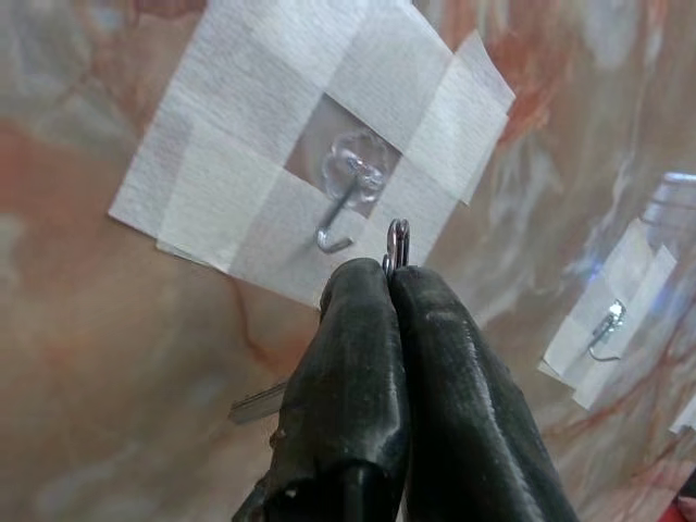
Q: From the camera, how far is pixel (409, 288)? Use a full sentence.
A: The camera is separated from pixel (409, 288) by 8.5 centimetres.
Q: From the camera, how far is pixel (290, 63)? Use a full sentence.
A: The camera is separated from pixel (290, 63) by 10.9 centimetres.
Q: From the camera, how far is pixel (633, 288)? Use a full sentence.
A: The camera is separated from pixel (633, 288) by 25.0 centimetres.
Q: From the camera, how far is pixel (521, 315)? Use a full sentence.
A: The camera is separated from pixel (521, 315) by 20.3 centimetres.
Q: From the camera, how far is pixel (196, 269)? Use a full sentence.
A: The camera is separated from pixel (196, 269) by 11.7 centimetres.
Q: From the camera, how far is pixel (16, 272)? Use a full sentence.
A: The camera is separated from pixel (16, 272) by 9.6 centimetres.
